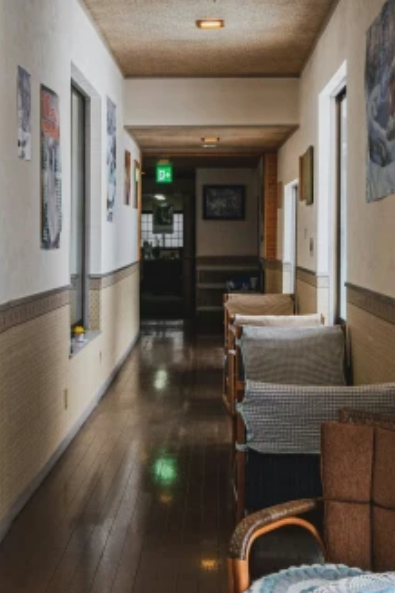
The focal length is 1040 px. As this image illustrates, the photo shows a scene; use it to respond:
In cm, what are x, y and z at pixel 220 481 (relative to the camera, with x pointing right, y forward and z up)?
(13, 584, -102)

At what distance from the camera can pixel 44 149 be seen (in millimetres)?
5702

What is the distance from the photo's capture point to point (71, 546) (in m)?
4.61

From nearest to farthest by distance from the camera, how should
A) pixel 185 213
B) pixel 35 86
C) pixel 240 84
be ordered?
pixel 35 86 < pixel 240 84 < pixel 185 213

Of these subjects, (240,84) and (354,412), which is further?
(240,84)

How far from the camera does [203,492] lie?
5.59 m

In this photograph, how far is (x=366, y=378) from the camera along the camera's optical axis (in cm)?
552

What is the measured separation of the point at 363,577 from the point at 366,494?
2.25 ft

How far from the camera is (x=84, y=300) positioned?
861 centimetres

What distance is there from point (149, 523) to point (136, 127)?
22.1 feet

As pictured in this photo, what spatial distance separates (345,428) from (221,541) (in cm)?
164

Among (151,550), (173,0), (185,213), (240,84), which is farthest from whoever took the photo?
(185,213)

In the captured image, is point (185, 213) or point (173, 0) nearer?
point (173, 0)

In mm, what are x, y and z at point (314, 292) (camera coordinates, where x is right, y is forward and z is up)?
(997, 8820, 35)

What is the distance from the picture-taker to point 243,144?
13.6 meters

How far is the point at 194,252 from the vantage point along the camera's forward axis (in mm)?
20053

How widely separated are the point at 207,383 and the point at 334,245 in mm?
2446

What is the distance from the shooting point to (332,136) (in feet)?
27.0

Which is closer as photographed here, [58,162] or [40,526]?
[40,526]

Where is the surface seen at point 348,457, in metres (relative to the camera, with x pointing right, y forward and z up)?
(0.46, 3.18, -0.49)

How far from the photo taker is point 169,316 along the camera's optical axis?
19245 millimetres

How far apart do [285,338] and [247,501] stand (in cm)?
147

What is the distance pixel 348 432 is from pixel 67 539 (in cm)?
194
